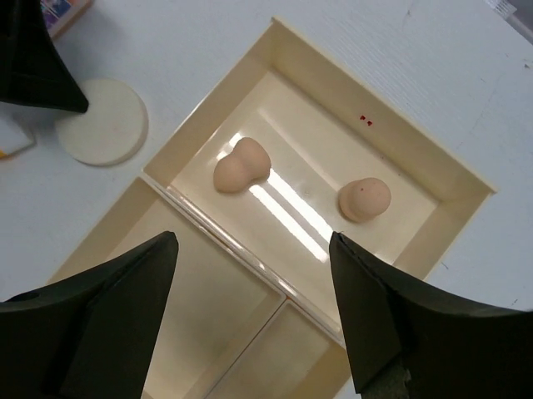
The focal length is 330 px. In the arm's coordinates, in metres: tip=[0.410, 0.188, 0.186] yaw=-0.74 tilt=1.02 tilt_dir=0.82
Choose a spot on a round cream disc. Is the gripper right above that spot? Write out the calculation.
Round cream disc: at (102, 136)
Going straight down, the gripper lands at: (258, 243)
Error right in the picture ≈ -0.157 m
Error up in the picture ≈ 0.105 m
Picture right, in the arm's axes = (cos(yaw), sin(yaw)) = (cos(-0.74), sin(-0.74)) = (0.738, -0.674)
Picture up, in the arm's axes = (-sin(yaw), cos(yaw)) = (0.674, 0.738)
Move = error right × picture right + error up × picture up = -0.157 × (0.738, -0.674) + 0.105 × (0.674, 0.738) = (-0.045, 0.183) m
Goal = tip + move = (0.410, 0.188) + (-0.045, 0.183) = (0.365, 0.371) m
Length of the move = √((-0.045)² + 0.183²) = 0.188 m
Lined up (within 0.02 m)? 0.188 ≥ 0.02, so no
